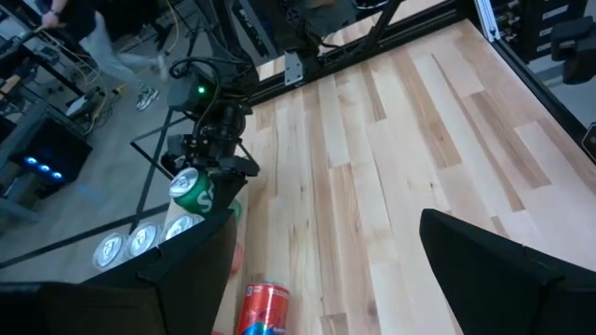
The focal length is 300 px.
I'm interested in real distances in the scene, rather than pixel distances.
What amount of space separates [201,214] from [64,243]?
256.5 cm

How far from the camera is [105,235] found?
2153mm

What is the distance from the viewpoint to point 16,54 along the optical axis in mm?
3223

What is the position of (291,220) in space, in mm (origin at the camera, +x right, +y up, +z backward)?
(-18, -92, -550)

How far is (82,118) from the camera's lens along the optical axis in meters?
3.550

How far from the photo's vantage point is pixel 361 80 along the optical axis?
69.3cm

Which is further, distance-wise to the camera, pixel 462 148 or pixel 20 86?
pixel 20 86

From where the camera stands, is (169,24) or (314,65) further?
(169,24)

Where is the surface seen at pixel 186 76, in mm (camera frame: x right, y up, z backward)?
(-179, 146, -472)

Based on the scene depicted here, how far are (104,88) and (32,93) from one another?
2.396ft

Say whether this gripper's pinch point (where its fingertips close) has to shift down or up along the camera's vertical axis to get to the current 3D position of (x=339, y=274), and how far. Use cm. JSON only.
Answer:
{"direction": "down", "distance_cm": 13.9}

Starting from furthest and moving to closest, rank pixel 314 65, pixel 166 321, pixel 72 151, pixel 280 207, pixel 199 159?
1. pixel 72 151
2. pixel 314 65
3. pixel 280 207
4. pixel 199 159
5. pixel 166 321

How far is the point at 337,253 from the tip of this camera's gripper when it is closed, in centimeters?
38.6

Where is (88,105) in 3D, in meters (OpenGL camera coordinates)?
(-2.522, 0.759, -3.542)

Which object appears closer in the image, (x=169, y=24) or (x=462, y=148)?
(x=462, y=148)

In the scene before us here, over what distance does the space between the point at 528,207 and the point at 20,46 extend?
182.23 inches

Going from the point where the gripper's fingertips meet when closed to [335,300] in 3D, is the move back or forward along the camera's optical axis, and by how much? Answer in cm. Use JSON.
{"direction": "forward", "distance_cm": 32.5}

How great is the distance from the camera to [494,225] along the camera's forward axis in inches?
15.90

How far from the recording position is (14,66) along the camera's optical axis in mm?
3198

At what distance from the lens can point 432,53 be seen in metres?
0.648

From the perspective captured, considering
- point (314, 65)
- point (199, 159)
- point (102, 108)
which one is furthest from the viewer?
point (102, 108)

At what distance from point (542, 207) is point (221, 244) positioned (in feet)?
1.499

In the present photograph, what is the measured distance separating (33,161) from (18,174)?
41.1cm

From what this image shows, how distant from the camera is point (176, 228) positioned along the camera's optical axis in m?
0.421

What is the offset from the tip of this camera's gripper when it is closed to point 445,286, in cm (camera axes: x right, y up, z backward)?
(3.4, -1.7, 1.8)

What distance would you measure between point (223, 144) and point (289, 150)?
203 mm

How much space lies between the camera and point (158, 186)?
87.64 inches
